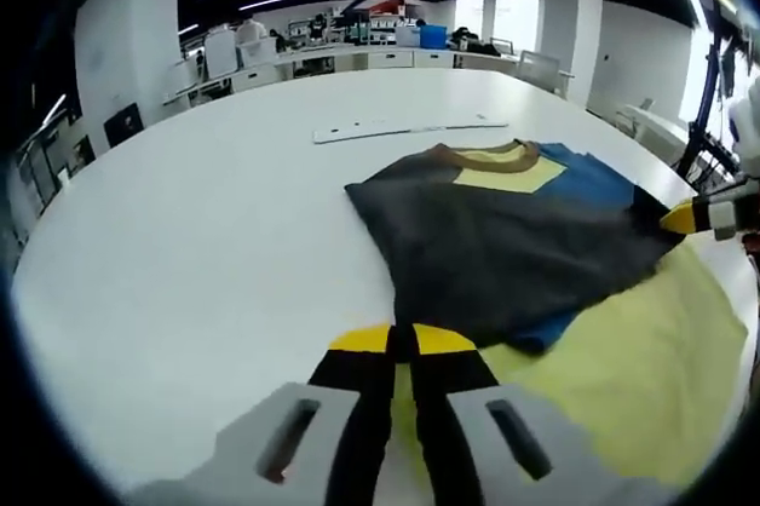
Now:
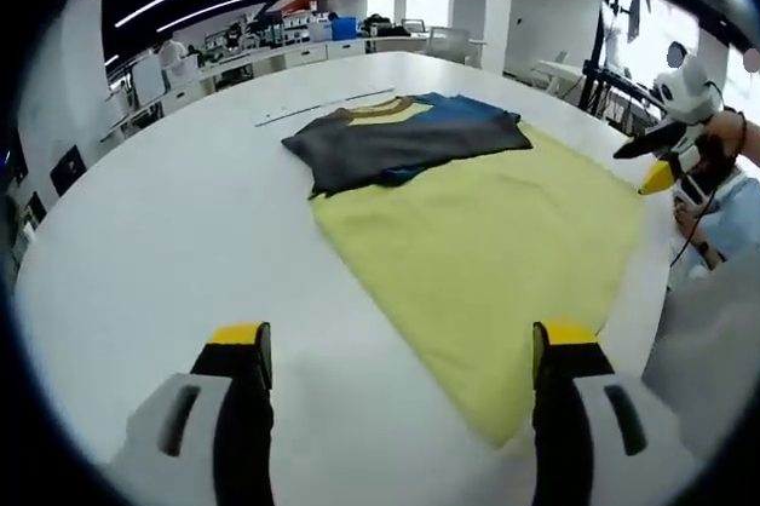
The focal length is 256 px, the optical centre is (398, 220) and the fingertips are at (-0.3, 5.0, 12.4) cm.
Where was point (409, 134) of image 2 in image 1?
[548, 226]
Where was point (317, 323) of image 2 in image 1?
out of view
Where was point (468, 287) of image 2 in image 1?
out of view
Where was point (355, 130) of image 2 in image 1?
[466, 197]
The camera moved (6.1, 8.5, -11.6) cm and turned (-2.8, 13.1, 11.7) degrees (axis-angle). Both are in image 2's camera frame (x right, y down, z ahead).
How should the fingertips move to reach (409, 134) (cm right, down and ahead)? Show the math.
Match in image 1: (548, 226)
Lens distortion: too large to triangulate
Depth ~ 31.2 cm
Right of the camera ~ 1.4 cm
Down from the camera ~ -10.8 cm
Offset = (right, down, depth) - fingertips = (1.4, -10.8, 31.2) - (-0.3, 5.0, 12.4) = (1.7, -15.8, 18.8) cm
Between the fingers? no
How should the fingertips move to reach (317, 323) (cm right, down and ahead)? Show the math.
Match in image 1: out of view, so can't triangulate
Depth ~ 14.8 cm
Right of the camera ~ -5.1 cm
Down from the camera ~ 6.6 cm
Offset = (right, down, depth) - fingertips = (-5.1, 6.6, 14.8) - (-0.3, 5.0, 12.4) = (-4.8, 1.6, 2.4) cm
Between the fingers? no
